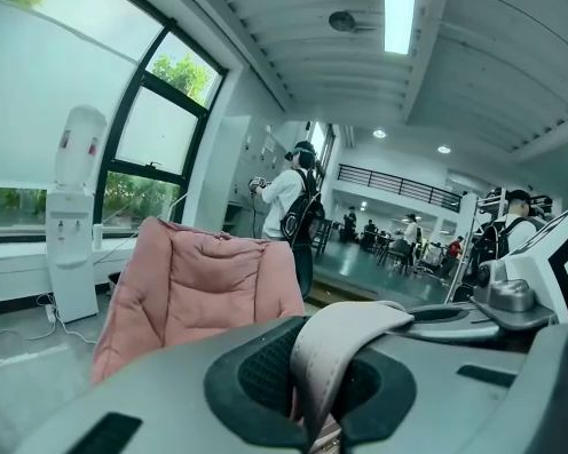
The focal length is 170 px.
The distance from the camera to the spot at (409, 153) is 3.37 m.
Of the seat at pixel (202, 285) and the spot at (188, 97), the more remote from the camera is the spot at (188, 97).
The distance from the camera to the spot at (325, 96) minus the distance to the spot at (148, 228) comes out to 1.79 m.
Seen from the camera, of the spot at (168, 152) and the spot at (394, 160) the further one is the spot at (394, 160).
